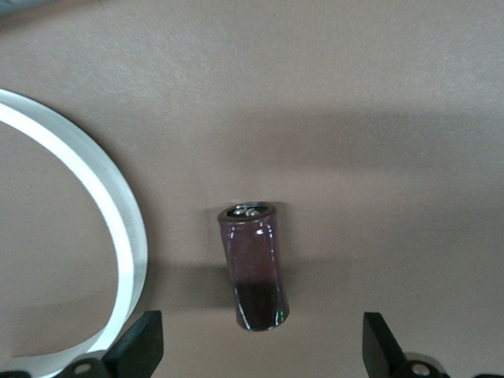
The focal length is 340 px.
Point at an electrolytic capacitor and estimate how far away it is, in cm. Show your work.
Location: (255, 265)
Opposite edges: (230, 269), (278, 263)
Span in the image = sqrt((278 - 230)**2 + (269 - 263)**2) = 48 px
Actual span ~ 2.4 cm
Distance from the camera = focal length * actual span / span in the image = 340 * 2.4 / 48 = 17.0 cm
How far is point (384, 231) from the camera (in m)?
0.196
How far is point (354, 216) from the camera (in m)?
0.192
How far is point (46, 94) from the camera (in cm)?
16.6
